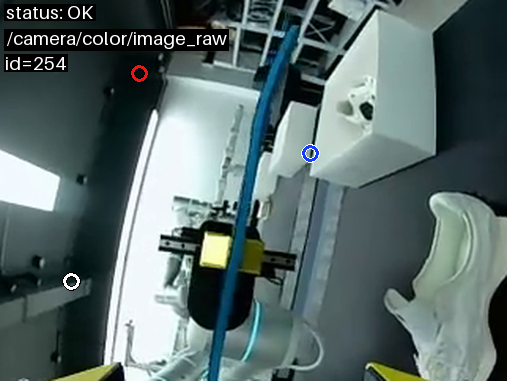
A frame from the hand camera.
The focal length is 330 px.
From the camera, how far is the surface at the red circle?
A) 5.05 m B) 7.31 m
A
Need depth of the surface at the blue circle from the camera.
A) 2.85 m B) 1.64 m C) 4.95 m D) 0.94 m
B
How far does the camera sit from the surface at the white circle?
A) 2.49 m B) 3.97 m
B
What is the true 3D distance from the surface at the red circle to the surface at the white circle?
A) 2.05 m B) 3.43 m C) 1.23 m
B
